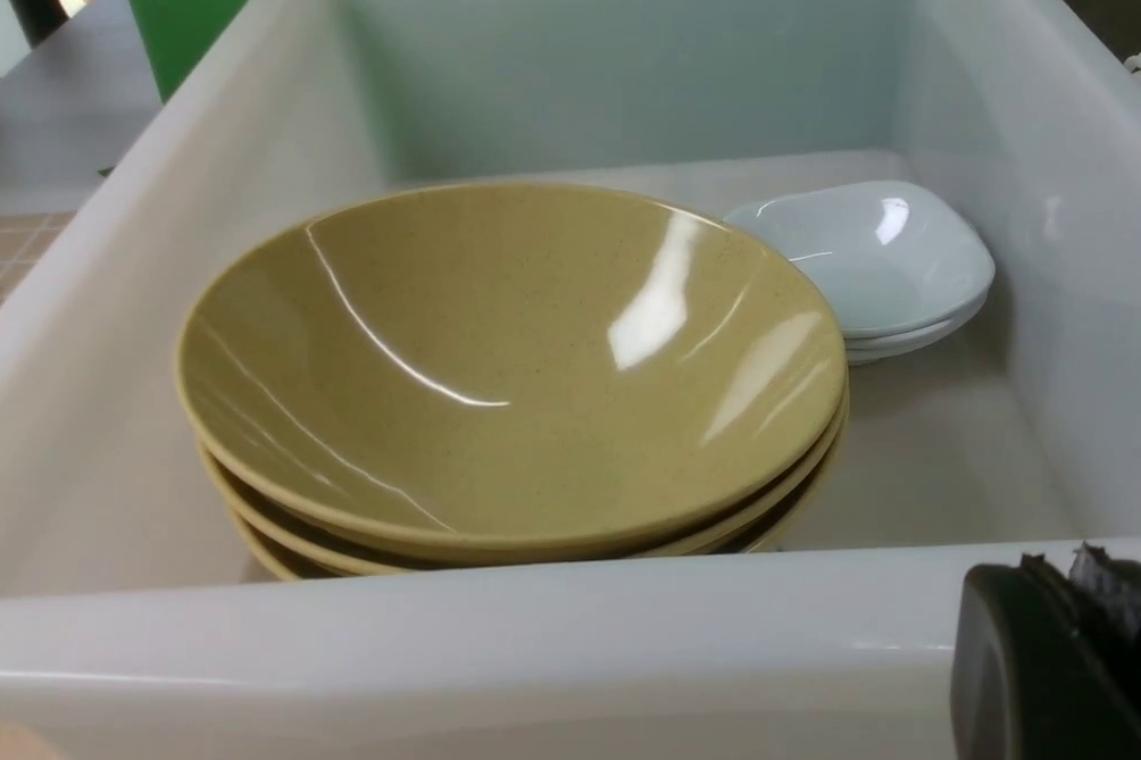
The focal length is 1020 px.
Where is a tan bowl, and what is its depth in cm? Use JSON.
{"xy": [505, 368], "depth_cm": 43.8}
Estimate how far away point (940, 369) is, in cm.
49.8
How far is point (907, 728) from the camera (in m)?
0.231
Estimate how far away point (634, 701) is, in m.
0.221
